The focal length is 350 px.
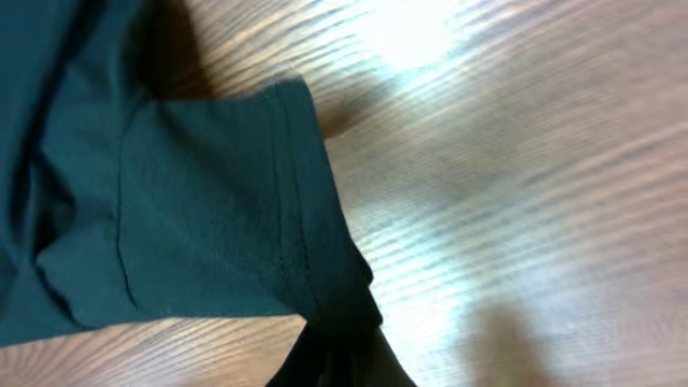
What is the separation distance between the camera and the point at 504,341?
0.265m

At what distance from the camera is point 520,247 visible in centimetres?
24.0

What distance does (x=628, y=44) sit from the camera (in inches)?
7.48

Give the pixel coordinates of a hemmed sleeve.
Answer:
(216,204)

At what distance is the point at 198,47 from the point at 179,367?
1.053ft

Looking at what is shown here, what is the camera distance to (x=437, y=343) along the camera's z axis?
0.920 ft

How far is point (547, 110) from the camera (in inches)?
8.26

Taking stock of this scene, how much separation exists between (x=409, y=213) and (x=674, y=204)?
0.159 metres

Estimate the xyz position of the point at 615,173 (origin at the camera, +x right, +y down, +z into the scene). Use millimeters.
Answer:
(168, -11, 211)

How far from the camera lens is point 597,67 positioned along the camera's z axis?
19.6 centimetres

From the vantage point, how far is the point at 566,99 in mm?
206

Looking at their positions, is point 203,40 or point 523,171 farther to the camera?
point 203,40

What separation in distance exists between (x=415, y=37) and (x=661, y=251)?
205 millimetres

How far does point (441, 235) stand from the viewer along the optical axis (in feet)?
0.825

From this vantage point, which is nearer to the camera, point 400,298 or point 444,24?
point 444,24

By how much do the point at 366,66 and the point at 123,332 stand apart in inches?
14.67

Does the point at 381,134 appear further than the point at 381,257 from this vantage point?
No

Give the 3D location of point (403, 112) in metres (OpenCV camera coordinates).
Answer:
(0.041, -0.052, 0.231)
